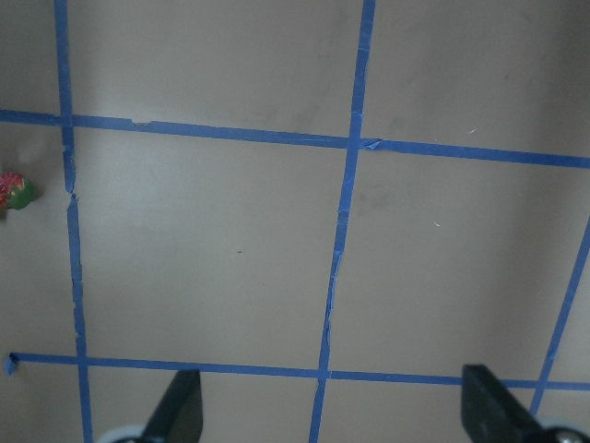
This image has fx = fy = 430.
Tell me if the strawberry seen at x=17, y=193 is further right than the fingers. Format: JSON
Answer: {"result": false}
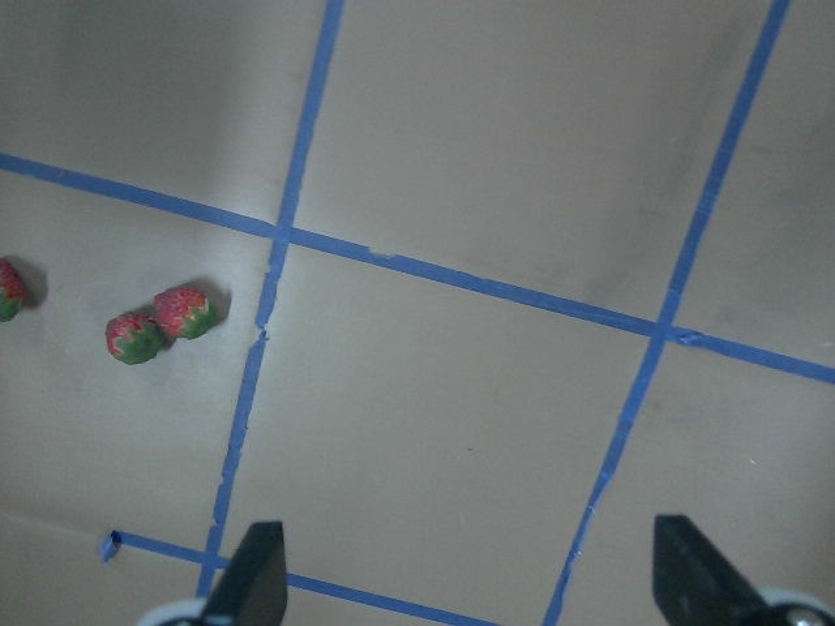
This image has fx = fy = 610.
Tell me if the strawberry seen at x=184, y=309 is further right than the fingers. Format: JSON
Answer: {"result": false}
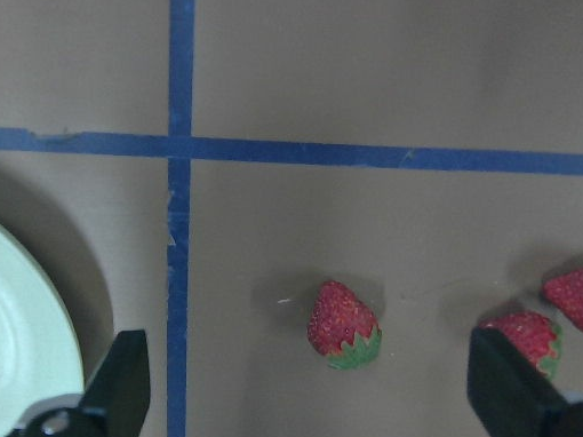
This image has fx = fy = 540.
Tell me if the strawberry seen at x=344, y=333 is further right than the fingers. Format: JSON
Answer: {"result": true}
